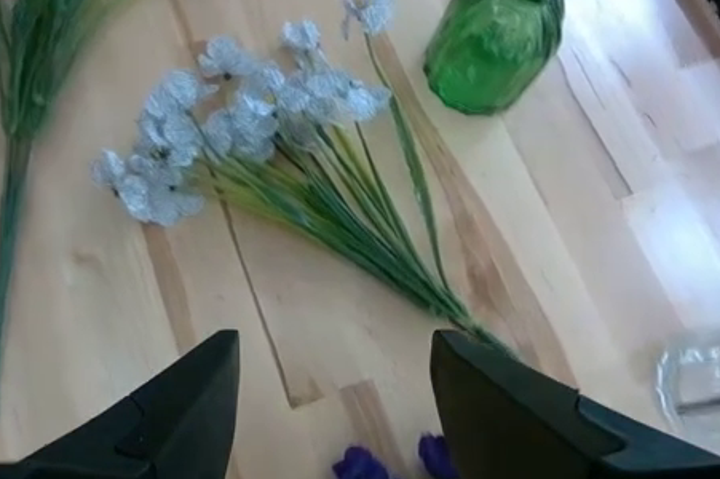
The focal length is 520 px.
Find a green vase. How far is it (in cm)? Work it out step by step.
Location: (495, 42)
Endpoints: (427, 50), (554, 50)
Size in the image = 554 - 427 = 127 px
Physical size ≈ 6.9 cm
Depth = focal length × physical size / size in the image = 520 × 6.9 / 127 = 28.3 cm
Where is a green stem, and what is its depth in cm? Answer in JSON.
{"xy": [19, 146], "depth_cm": 27.5}
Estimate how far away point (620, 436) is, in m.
0.063
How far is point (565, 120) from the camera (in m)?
0.316
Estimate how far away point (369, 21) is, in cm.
25.5
